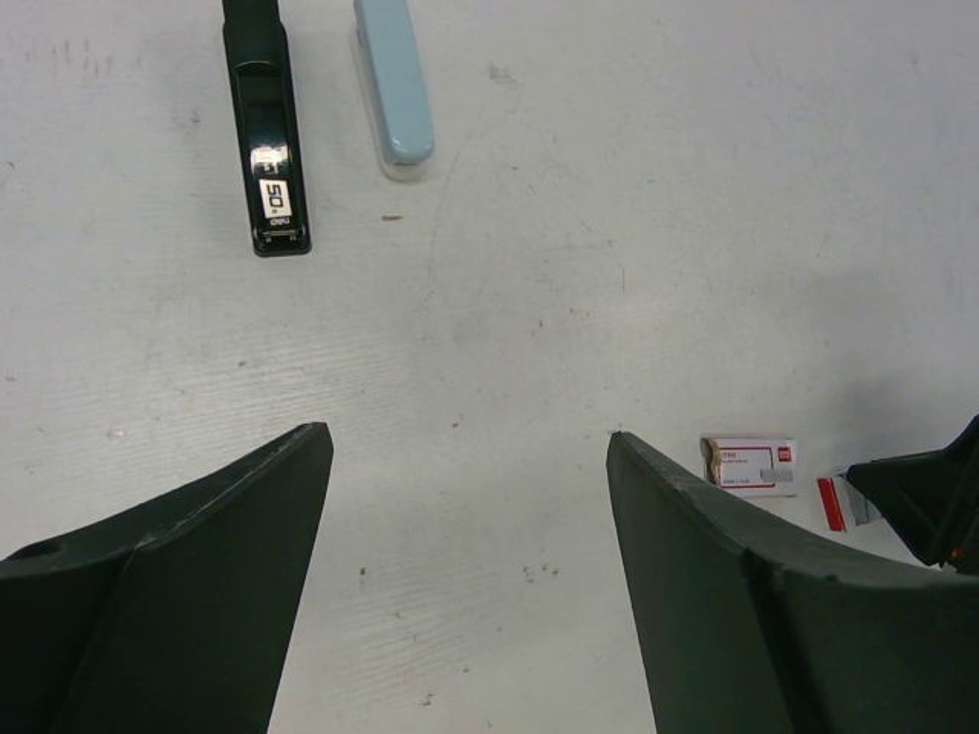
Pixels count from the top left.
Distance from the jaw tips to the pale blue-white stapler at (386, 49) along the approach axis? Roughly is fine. Approx. 27 centimetres
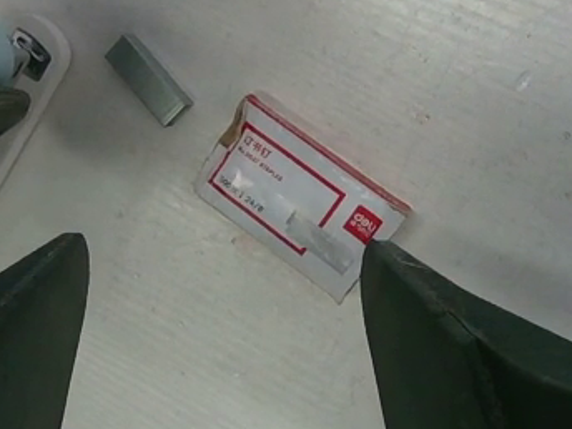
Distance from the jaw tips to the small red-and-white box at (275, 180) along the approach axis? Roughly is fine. Approx. 6 centimetres
